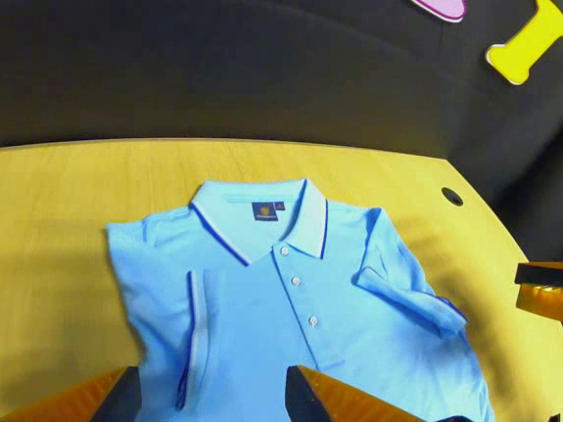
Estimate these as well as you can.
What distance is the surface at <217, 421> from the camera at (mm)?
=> approx. 183mm
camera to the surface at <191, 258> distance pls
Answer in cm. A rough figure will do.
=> approx. 29cm
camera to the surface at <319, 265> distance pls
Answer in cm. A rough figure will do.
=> approx. 34cm
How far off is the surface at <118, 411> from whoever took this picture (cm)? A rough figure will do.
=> approx. 9cm
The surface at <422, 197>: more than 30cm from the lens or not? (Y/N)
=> Y
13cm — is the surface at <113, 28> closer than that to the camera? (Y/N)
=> N
